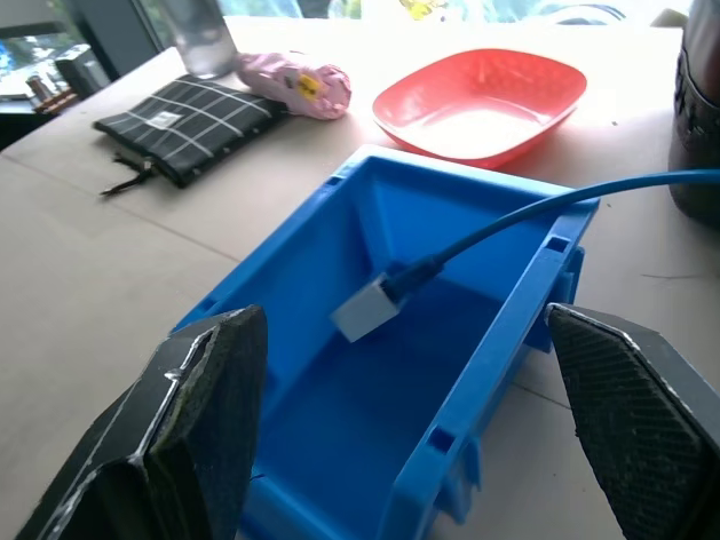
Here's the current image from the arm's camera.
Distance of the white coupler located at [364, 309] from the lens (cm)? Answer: I'd say 24.7 centimeters.
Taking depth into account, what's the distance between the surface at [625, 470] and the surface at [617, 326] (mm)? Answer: Straight line: 24 millimeters.
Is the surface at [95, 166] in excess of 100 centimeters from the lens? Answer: no
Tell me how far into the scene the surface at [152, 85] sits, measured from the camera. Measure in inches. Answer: Looks like 28.2 inches.
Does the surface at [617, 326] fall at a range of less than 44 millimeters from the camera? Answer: no
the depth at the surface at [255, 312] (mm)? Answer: It's roughly 94 millimeters from the lens.
